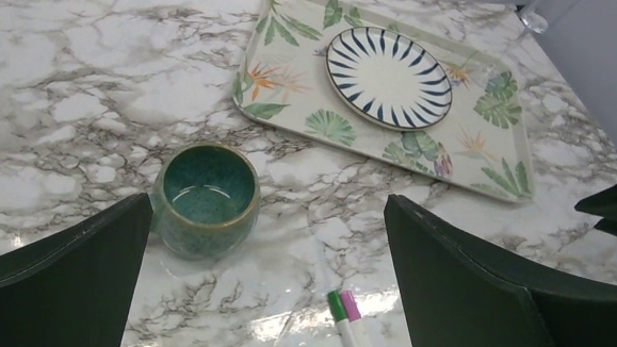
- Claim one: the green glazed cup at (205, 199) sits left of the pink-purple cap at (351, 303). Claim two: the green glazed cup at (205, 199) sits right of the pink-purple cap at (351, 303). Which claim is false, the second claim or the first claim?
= the second claim
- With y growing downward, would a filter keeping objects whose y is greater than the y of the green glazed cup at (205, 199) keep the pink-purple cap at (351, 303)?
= yes
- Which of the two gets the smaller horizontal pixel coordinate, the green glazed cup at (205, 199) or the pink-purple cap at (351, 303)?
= the green glazed cup
